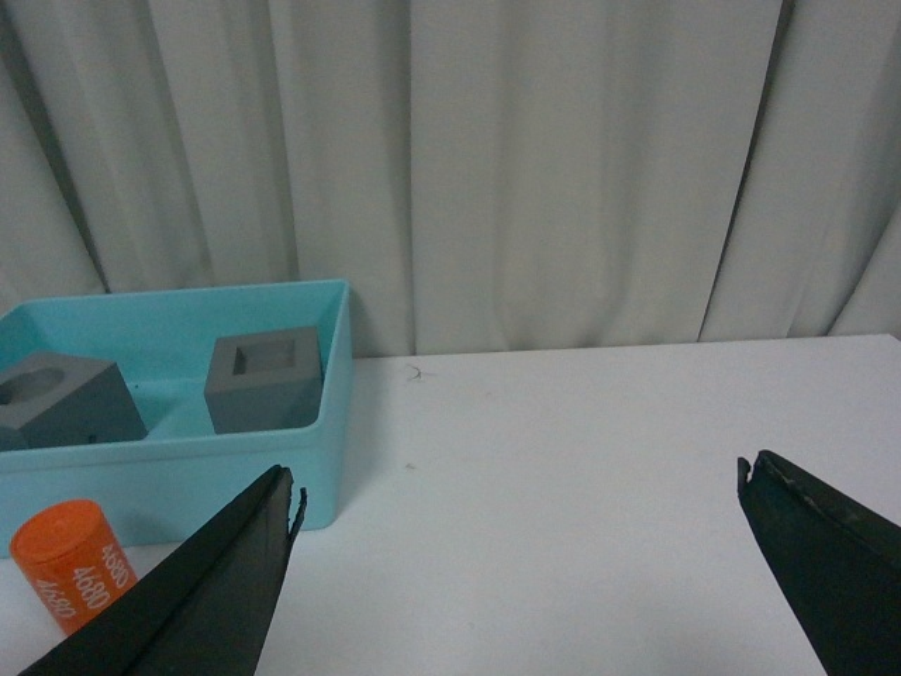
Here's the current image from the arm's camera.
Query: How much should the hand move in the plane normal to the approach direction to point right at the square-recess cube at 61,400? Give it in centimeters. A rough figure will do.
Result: left: 31cm, down: 18cm
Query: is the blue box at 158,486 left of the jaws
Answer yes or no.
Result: yes
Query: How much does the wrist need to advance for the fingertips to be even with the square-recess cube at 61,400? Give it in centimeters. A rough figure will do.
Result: 27cm
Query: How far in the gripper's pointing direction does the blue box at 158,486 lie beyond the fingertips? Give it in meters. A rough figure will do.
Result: 0.20m
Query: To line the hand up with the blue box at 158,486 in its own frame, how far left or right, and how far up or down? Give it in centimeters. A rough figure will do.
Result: left: 20cm, down: 20cm
